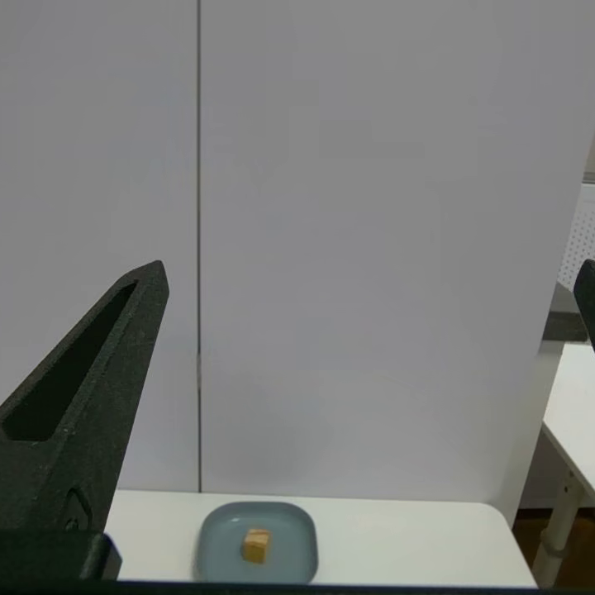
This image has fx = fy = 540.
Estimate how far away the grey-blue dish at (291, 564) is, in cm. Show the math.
Physical size ≈ 13.8 cm
Edges: (197, 542), (316, 542)
Size in the image = 316 - 197 = 119 px
Depth = focal length · physical size / size in the image = 540 · 13.8 / 119 = 62.6 cm
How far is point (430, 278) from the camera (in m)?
0.596
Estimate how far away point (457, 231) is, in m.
0.575
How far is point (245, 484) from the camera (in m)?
0.701
